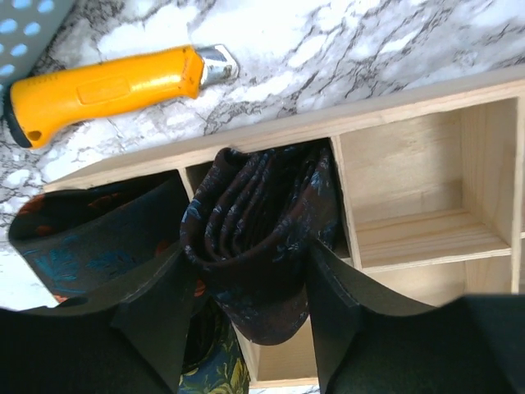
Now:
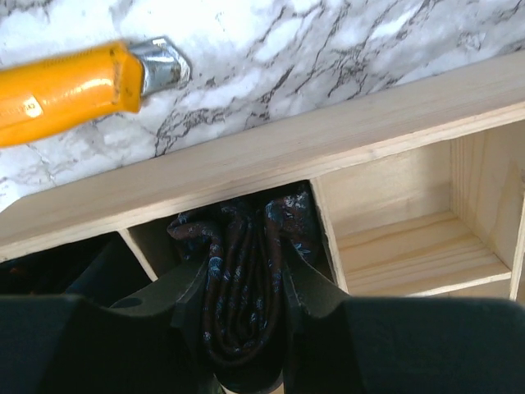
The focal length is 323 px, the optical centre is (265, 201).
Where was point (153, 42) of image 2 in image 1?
[215, 47]
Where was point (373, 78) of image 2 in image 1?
[383, 84]
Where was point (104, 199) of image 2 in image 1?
[162, 154]
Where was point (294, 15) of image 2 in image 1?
[321, 32]
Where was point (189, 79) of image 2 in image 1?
[237, 77]
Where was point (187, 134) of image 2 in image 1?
[230, 121]
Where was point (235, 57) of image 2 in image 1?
[273, 62]
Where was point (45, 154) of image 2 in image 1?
[121, 130]
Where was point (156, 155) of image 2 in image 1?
[204, 135]
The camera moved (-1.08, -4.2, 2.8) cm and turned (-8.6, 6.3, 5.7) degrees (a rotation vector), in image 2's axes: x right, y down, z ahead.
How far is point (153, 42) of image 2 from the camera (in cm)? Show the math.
Match in image 1: (215, 47)
Lens distortion: small
Corrected for the turn = (215, 47) rotated by (8.6, -6.3, -5.7) degrees = (152, -15)
Shift in y = -15 - 42 = -57 px
Pixels from centre = -15 - 201 = -216 px
Depth = (focal length × move down - pixels from centre × move ahead) / shift = (323 × (-4.2) - (-216) × 2.8) / (-57) = (-1356.6 - (-604.8)) / (-57) = -751.8 / (-57) = 13.2 cm
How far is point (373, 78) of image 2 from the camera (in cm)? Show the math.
Match in image 1: (383, 84)
Lens distortion: small
Corrected for the turn = (383, 84) rotated by (8.6, -6.3, -5.7) degrees = (336, 20)
Shift in y = 20 - 78 = -58 px
Pixels from centre = 20 - 201 = -181 px
Depth = (focal length × move down - pixels from centre × move ahead) / shift = (323 × (-4.2) - (-181) × 2.8) / (-58) = (-1356.6 - (-506.8)) / (-58) = -849.8 / (-58) = 14.7 cm
